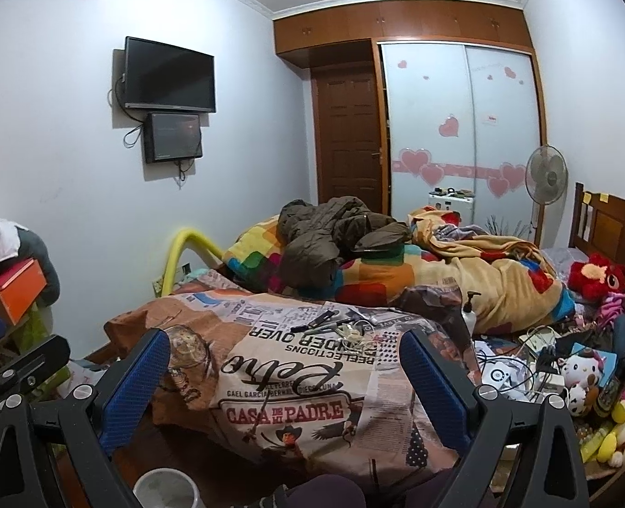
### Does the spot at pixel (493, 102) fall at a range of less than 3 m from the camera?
yes

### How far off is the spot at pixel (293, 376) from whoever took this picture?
~0.56 m

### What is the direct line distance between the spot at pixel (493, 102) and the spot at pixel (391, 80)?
~0.94 m

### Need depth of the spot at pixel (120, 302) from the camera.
~1.25 m

